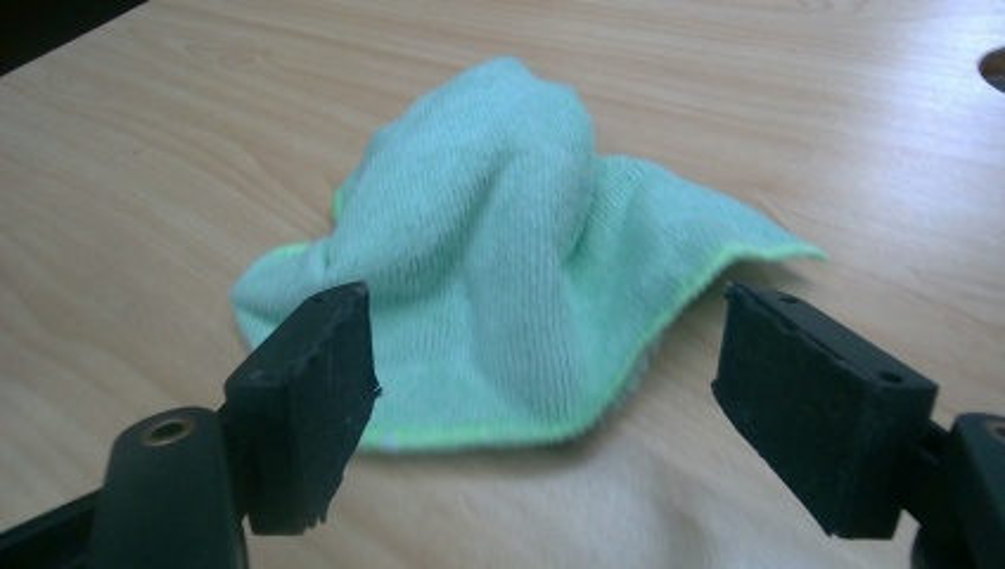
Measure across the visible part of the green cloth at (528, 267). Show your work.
Actual size: about 12.5 cm
Edge pixels: (361, 445), (632, 159)
Size in pixels = sqrt((632 - 361)^2 + (445 - 159)^2) = 394 px
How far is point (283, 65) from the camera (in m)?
0.30
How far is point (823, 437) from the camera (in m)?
0.07
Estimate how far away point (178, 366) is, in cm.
17.7
